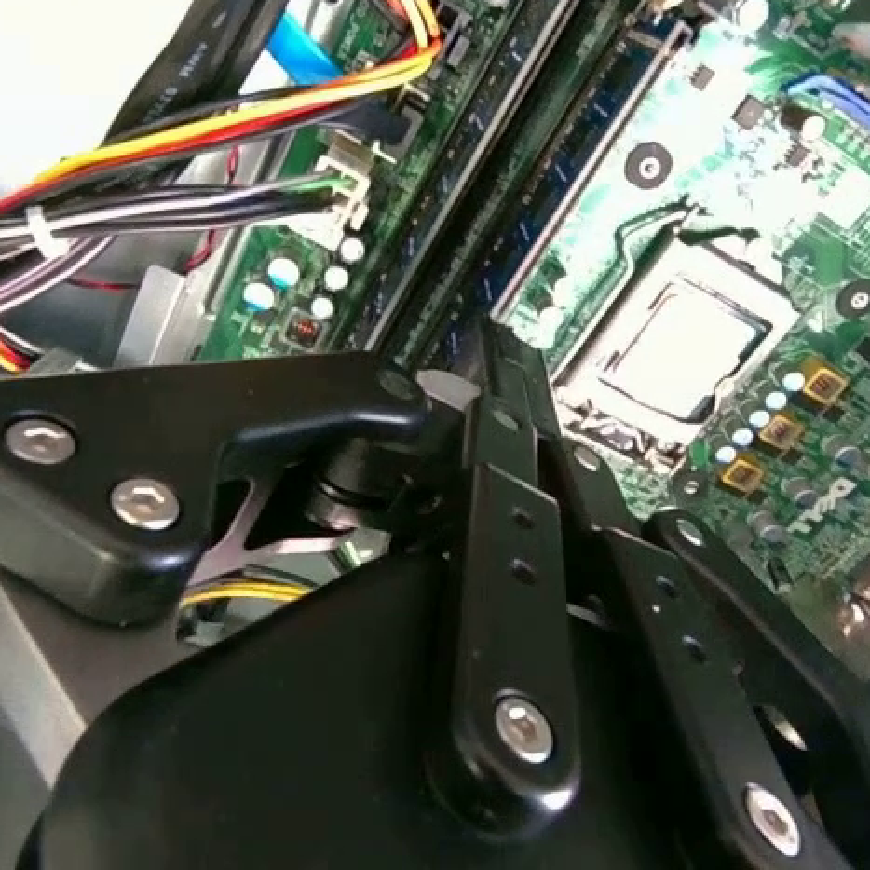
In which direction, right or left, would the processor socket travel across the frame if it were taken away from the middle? right
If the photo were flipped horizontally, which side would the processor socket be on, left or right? left
